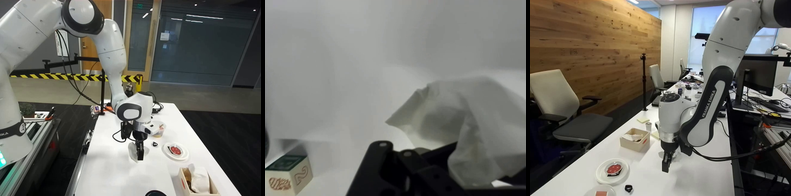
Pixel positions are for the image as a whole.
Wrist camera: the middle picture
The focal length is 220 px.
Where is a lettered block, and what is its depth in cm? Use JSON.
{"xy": [288, 175], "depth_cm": 22.3}
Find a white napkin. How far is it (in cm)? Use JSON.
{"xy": [497, 110], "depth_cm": 13.5}
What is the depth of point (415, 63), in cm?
19.8
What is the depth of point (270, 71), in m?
0.218
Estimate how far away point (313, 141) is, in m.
0.241
